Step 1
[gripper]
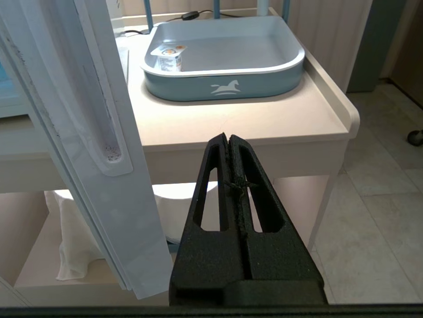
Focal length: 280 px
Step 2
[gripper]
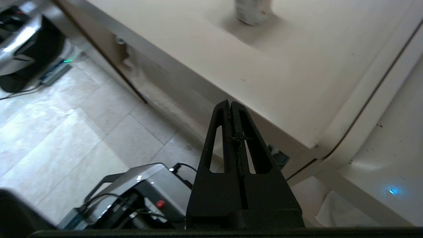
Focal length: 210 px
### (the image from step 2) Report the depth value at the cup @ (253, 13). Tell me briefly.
Roughly 26.7 cm from the viewpoint.

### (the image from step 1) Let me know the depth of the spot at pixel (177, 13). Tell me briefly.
Close to 98.0 cm.

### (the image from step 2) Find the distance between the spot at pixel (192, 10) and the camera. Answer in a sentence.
It's about 33.1 cm away.

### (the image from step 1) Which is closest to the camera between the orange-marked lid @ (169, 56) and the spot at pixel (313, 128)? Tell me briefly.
The spot at pixel (313, 128), I think.

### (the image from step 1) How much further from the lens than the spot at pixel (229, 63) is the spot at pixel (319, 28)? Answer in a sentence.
Depth difference is 32.7 cm.

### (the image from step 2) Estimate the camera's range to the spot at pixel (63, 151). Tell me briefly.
Depth: 137.6 cm.

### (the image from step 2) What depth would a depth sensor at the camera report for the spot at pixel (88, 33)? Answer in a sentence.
Its depth is about 76.6 cm.

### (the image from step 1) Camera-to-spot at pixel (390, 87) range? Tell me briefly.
Roughly 215.8 cm from the viewpoint.

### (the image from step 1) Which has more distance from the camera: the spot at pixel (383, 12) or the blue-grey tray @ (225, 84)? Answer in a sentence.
The spot at pixel (383, 12) sits farther back.

